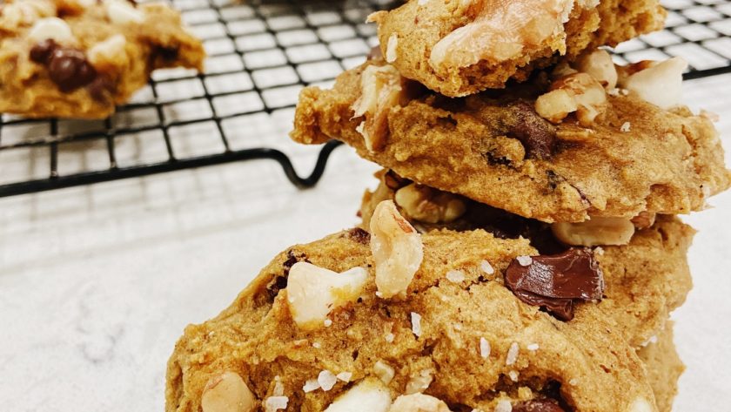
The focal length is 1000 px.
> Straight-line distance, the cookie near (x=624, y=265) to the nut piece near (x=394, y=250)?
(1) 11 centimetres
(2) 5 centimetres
(2) 5 centimetres
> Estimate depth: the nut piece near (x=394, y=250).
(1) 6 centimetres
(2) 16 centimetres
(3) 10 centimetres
(2) 16 centimetres
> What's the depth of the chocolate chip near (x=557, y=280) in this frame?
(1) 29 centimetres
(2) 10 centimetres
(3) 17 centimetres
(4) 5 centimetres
(3) 17 centimetres
